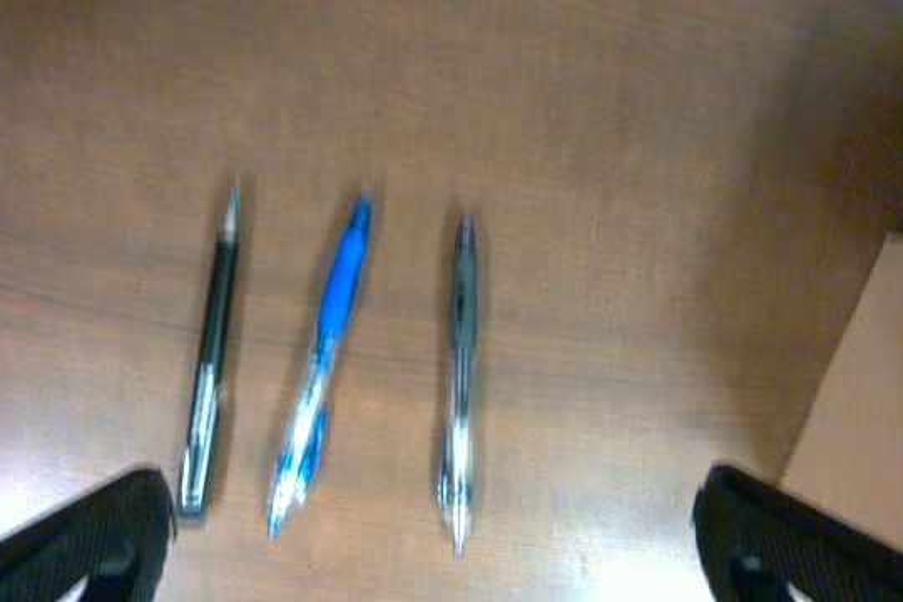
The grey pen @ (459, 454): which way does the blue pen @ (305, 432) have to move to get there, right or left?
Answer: Right.
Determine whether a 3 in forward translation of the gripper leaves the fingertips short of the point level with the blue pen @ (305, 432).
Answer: Yes.
